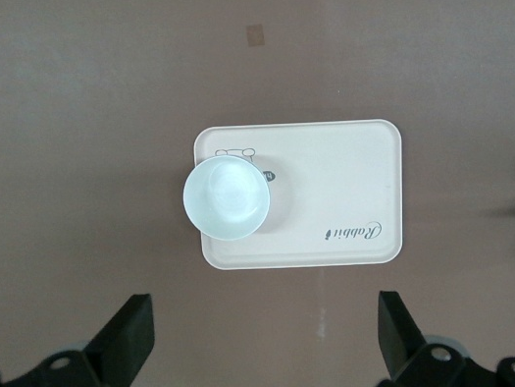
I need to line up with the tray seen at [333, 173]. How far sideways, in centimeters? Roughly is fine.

7cm right

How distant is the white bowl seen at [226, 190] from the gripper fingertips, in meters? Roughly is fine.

approximately 0.41m

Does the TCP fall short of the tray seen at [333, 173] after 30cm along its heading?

yes

